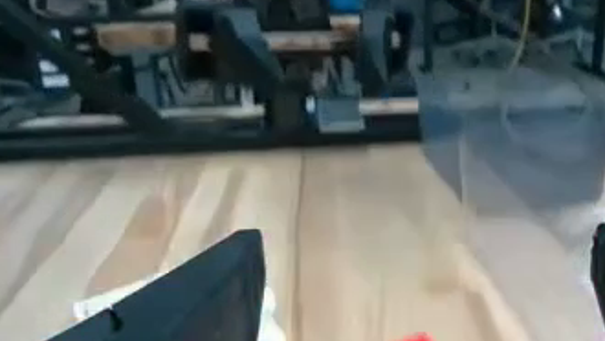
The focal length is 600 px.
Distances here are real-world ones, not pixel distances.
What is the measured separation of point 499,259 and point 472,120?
0.11 metres

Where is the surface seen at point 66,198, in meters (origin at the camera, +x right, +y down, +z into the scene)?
(-0.212, 0.026, 0.582)

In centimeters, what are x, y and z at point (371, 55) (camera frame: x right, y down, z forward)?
(5.1, -8.4, 43.6)

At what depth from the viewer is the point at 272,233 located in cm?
48.8

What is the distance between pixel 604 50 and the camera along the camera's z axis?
417.8cm

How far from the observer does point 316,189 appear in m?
0.56

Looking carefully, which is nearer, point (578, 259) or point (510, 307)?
point (510, 307)

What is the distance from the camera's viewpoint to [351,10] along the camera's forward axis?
475mm

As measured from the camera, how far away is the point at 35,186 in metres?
0.62

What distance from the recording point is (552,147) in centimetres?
46.3

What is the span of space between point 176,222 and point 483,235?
0.25 metres

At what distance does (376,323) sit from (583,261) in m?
0.16

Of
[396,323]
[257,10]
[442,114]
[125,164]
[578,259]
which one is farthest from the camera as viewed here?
[125,164]

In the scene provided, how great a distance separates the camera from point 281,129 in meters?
0.67

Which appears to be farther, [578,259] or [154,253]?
[154,253]

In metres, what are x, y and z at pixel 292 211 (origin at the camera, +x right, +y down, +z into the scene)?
(-0.007, 0.035, 0.523)

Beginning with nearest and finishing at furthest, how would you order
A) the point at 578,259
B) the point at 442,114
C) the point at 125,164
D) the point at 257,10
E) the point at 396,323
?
the point at 396,323 → the point at 578,259 → the point at 257,10 → the point at 442,114 → the point at 125,164

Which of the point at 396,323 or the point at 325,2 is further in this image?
the point at 325,2

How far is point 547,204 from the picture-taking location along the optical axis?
1.587ft

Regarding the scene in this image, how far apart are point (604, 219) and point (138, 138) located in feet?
1.56

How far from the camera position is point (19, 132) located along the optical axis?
28.01 inches

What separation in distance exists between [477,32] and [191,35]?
4.18 metres

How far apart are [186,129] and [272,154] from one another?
99 millimetres
